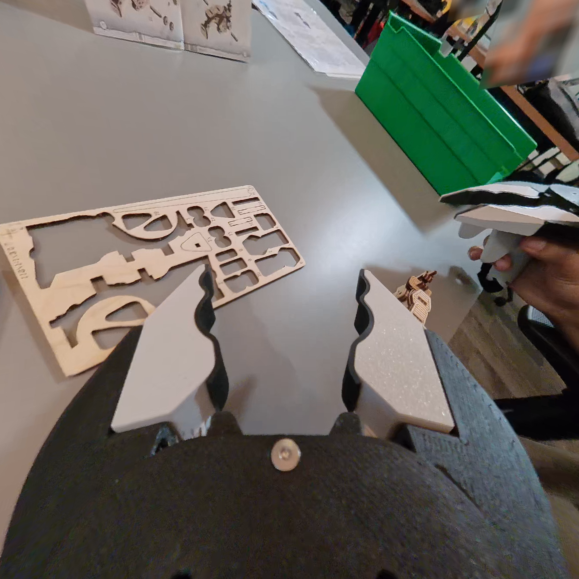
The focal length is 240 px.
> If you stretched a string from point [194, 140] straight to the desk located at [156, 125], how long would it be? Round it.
Best guess: 3 cm.
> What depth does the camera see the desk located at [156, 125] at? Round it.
I'd estimate 21 cm.
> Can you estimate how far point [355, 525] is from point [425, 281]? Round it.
That's roughly 22 cm.
